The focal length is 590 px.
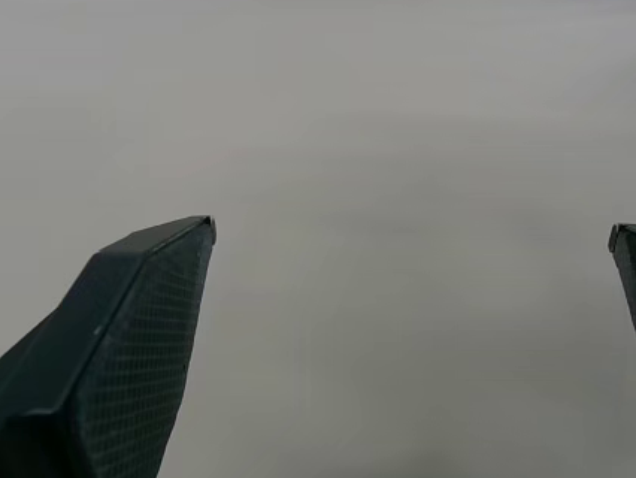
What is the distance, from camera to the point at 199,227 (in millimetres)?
97

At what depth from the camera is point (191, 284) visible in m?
0.092

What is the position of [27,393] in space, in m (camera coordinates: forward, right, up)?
(0.060, -0.028, -0.015)

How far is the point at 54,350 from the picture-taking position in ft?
0.210

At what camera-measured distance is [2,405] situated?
0.196ft

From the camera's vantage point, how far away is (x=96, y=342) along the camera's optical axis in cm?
6.4

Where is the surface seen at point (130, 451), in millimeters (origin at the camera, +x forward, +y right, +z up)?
(71, -21, -24)

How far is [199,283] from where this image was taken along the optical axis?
0.097 metres

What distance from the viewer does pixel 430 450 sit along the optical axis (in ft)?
0.344

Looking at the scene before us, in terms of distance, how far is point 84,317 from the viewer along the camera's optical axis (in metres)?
0.067

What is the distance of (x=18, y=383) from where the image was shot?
0.062 meters

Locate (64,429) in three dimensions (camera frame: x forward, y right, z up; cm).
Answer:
(6.0, -2.4, -1.8)
